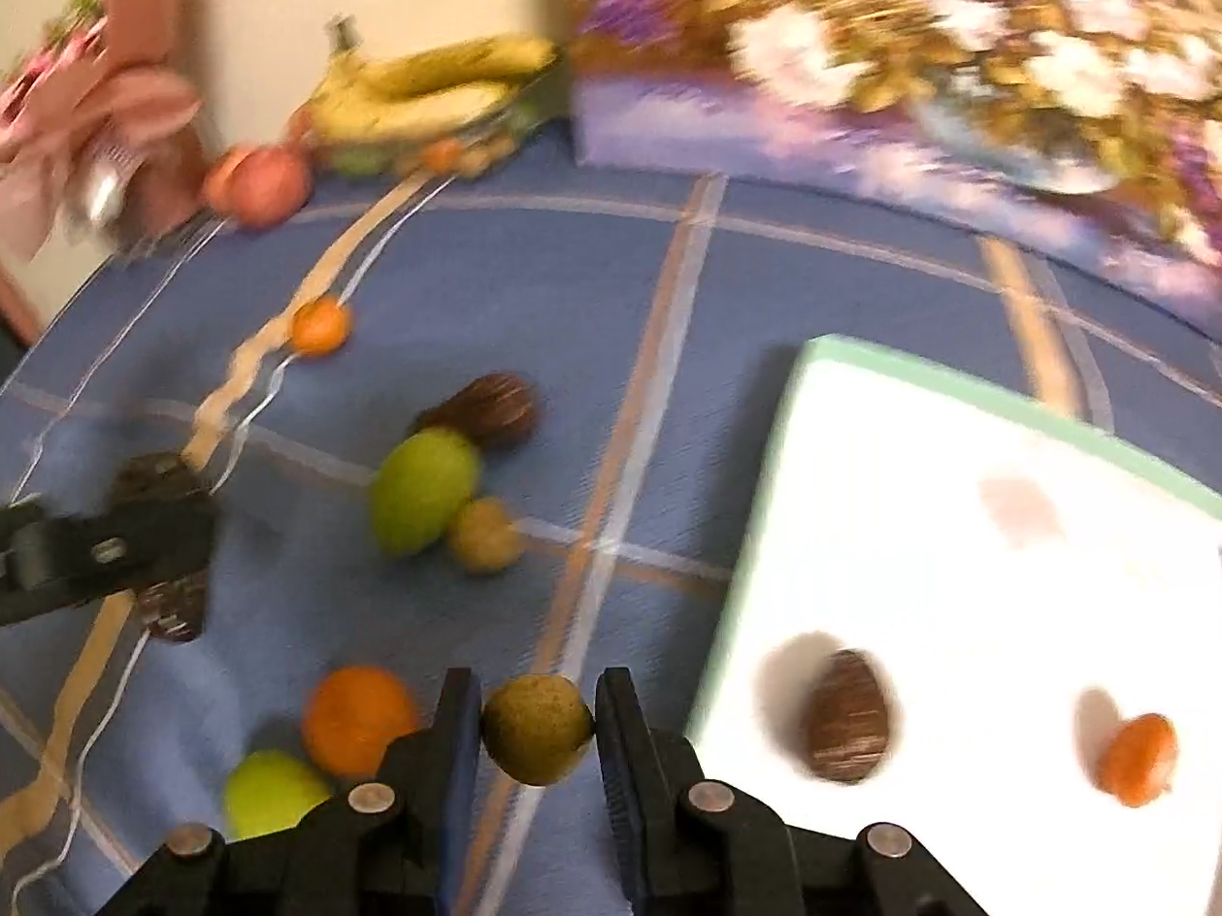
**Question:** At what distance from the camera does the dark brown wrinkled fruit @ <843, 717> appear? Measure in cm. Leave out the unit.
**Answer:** 14.4

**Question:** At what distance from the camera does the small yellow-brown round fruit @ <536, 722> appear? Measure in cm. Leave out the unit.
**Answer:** 10.9

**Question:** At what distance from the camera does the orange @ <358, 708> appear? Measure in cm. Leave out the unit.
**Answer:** 17.3

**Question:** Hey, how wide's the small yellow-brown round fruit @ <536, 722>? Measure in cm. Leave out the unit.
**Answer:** 2.2

